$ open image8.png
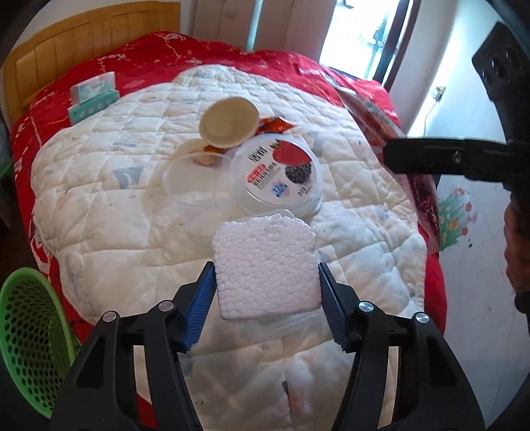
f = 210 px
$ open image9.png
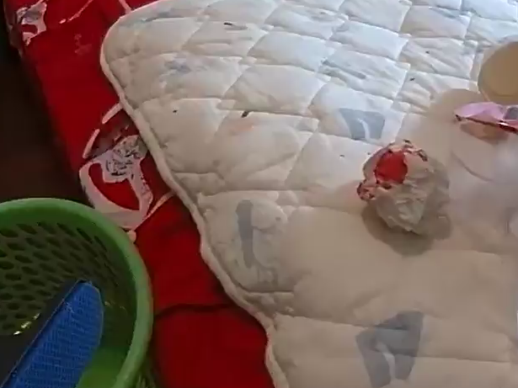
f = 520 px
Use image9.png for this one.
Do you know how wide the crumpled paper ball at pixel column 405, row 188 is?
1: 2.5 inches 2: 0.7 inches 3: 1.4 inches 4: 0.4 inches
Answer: 1
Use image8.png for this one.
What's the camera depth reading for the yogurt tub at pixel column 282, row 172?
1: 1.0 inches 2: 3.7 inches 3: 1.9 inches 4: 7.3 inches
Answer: 4
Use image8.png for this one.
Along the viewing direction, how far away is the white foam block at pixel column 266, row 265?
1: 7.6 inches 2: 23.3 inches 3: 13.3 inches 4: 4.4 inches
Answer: 4
